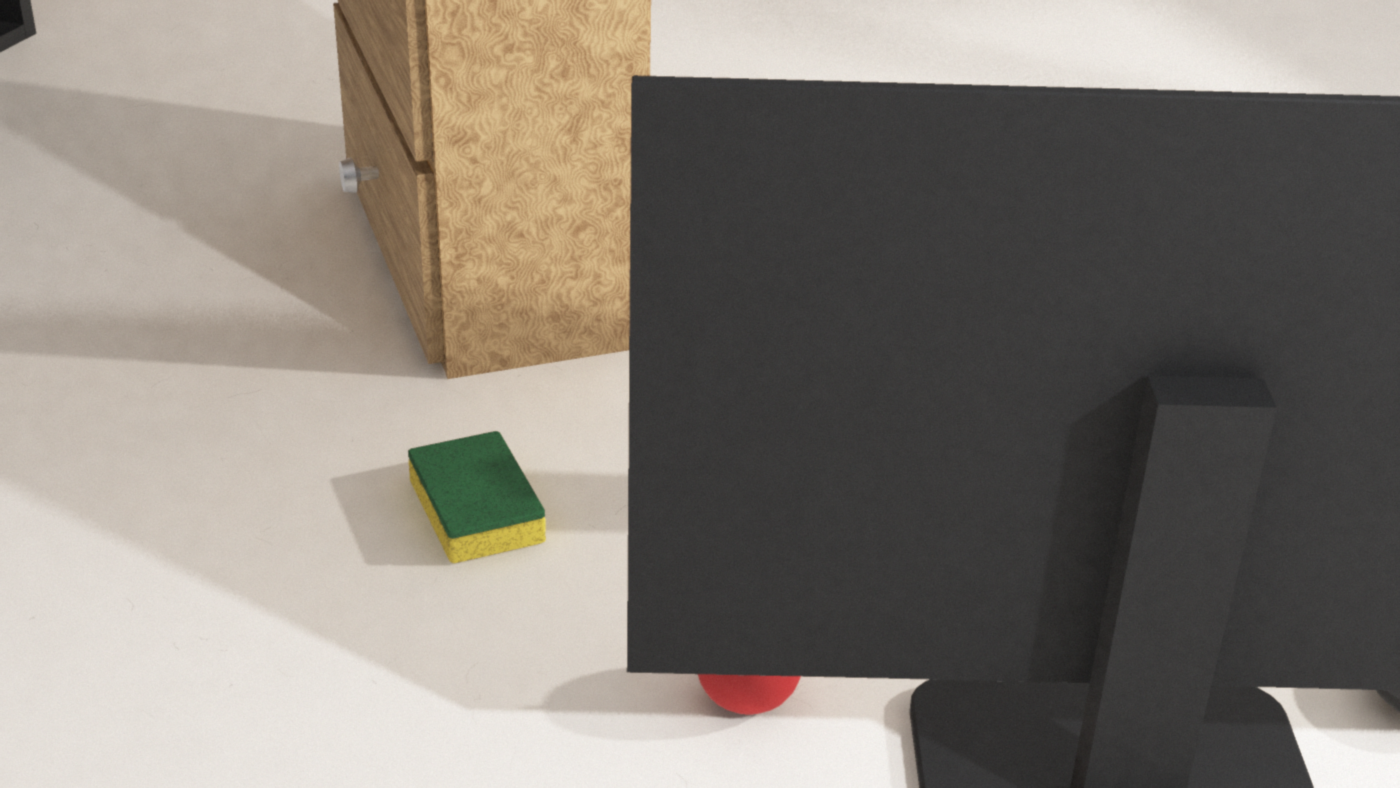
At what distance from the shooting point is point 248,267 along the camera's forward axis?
1.508 meters

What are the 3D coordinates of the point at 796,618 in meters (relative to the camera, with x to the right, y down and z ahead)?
(0.050, 0.116, 0.969)

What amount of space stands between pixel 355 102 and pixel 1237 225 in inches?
34.38

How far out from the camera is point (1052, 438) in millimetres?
906

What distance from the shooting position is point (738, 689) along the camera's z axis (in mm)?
1056

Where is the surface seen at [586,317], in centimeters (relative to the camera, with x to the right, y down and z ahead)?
(-8.4, -5.7, 139.0)

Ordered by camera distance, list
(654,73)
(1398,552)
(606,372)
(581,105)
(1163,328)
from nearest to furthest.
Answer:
(1163,328) → (1398,552) → (581,105) → (606,372) → (654,73)

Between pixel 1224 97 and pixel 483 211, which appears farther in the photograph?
pixel 483 211

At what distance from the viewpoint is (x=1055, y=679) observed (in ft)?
3.252

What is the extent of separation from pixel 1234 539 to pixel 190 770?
575mm

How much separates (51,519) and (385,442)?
0.743 feet

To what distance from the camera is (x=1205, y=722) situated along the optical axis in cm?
107.8

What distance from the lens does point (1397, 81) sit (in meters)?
1.886

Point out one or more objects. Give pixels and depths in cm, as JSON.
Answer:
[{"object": "sponge", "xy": [476, 496], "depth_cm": 121.3}]

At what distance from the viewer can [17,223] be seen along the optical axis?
61.39 inches

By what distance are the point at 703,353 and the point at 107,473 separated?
0.565m

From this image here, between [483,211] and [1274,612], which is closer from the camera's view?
[1274,612]

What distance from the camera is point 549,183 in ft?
4.327
